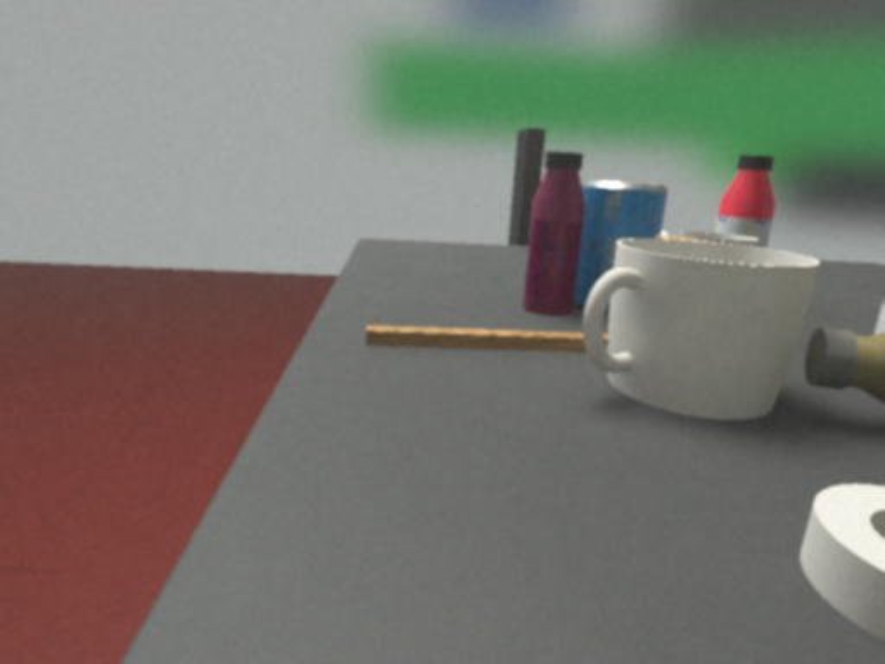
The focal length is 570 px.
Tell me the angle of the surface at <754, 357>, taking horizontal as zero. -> 86 deg
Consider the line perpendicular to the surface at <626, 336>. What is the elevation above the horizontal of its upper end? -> 5 deg
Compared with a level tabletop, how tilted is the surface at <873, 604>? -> 90 deg
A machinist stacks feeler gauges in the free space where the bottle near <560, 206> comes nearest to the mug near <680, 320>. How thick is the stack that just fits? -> 11.1 cm
